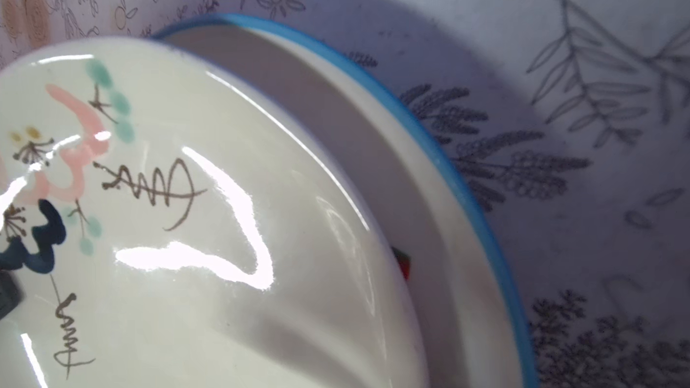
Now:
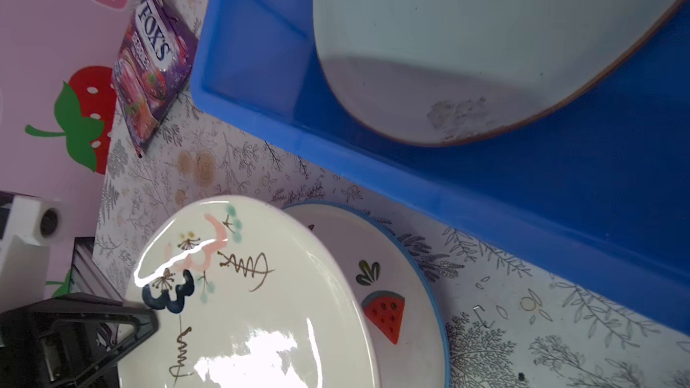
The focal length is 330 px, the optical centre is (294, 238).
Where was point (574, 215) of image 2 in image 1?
out of view
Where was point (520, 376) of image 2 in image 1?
out of view
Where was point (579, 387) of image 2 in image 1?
out of view
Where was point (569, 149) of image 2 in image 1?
out of view
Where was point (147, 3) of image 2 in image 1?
out of view
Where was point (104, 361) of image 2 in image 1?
moved
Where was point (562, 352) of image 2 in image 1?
out of view
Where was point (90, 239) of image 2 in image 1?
out of view
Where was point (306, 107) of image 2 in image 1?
out of view
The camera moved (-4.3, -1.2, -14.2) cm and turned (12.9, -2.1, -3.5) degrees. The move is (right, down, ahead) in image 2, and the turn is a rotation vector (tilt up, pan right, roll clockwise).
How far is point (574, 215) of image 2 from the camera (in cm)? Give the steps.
In image 1: out of view, so can't triangulate
Depth ≈ 17.3 cm
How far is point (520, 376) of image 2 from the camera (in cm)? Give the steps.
In image 1: out of view, so can't triangulate
Depth ≈ 19.5 cm
